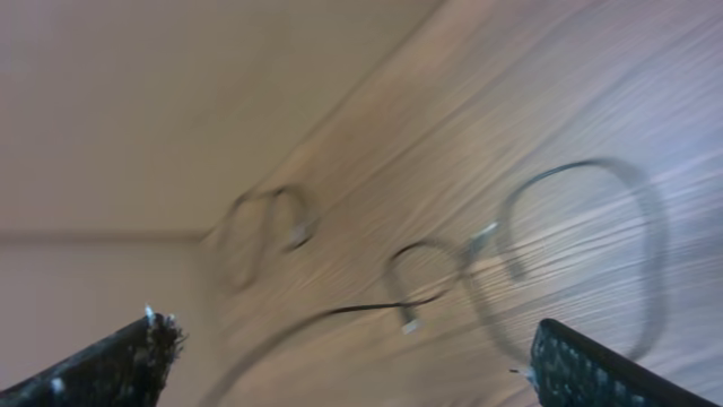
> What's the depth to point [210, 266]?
102.0 cm
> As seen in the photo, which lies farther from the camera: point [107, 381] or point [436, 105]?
point [436, 105]
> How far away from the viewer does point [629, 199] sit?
40.3 cm
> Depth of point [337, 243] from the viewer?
69.8 cm
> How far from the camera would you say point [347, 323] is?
67.2 cm
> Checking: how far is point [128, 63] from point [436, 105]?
43.3 cm
